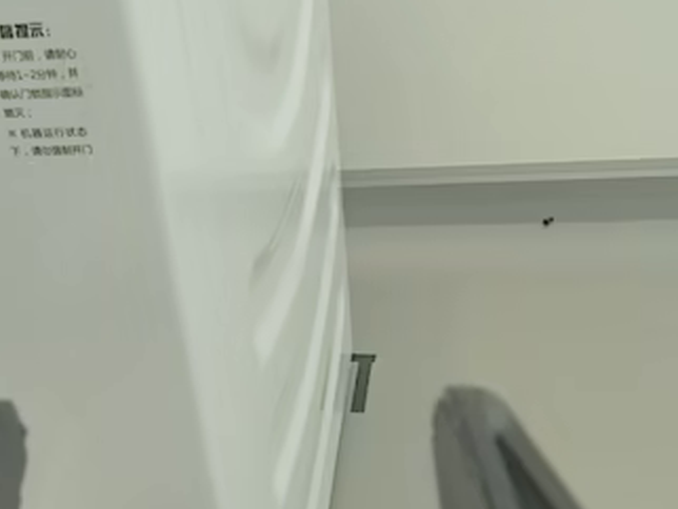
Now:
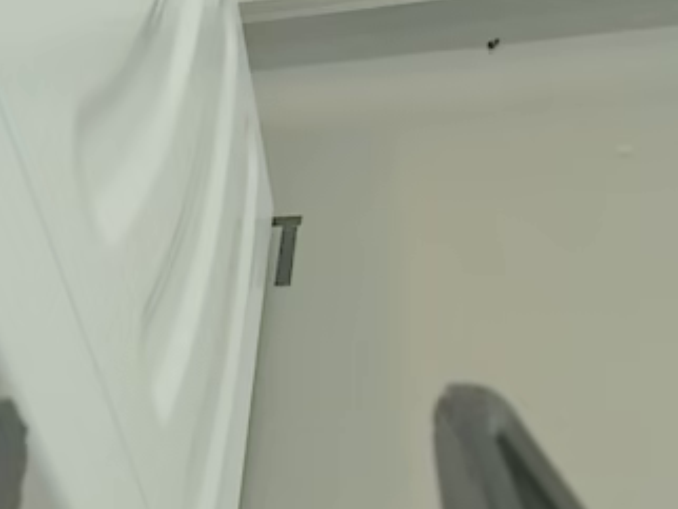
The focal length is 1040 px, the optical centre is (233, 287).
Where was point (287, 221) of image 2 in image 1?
[363, 358]
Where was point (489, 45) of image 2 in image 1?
[545, 222]
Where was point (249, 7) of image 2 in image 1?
[347, 175]
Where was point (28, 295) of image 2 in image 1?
[221, 394]
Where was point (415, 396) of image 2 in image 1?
out of view
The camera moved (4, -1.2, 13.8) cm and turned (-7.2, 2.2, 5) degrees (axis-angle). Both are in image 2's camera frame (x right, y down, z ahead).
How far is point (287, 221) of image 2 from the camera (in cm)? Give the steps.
In image 1: (363, 358)
Lens distortion: small
Corrected for the turn = (363, 358) rotated by (7.2, -2.2, -5) degrees = (323, 217)
Parallax in x = 323 - 287 = 36 px
Pixels from centre = 323 - 233 = 90 px
Depth = (focal length × move right - pixels from centre × move ahead) / parallax = (1040 × 4 - 90 × 13.8) / 36 = (4160 - 1242) / 36 = 2918 / 36 = 81.1 cm
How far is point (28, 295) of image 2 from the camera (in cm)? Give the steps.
In image 1: (221, 394)
Lens distortion: small
Corrected for the turn = (221, 394) rotated by (7.2, -2.2, -5) degrees = (185, 265)
Parallax in x = 185 - 28 = 157 px
Pixels from centre = 185 - 233 = -48 px
Depth = (focal length × move right - pixels from centre × move ahead) / parallax = (1040 × 4 - (-48) × 13.8) / 157 = (4160 - (-662.4)) / 157 = 4822.4 / 157 = 30.7 cm
